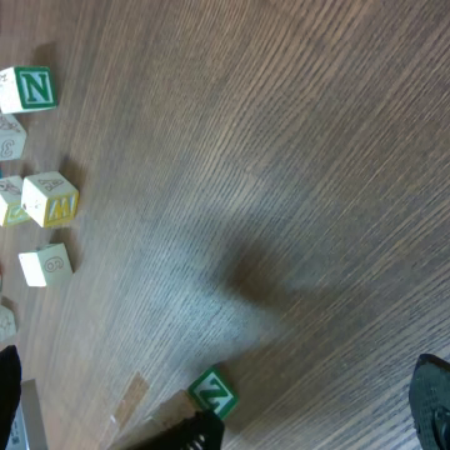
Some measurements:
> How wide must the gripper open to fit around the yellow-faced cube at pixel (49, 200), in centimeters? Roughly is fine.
5 cm
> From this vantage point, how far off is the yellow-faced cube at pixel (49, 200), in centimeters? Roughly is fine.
31 cm
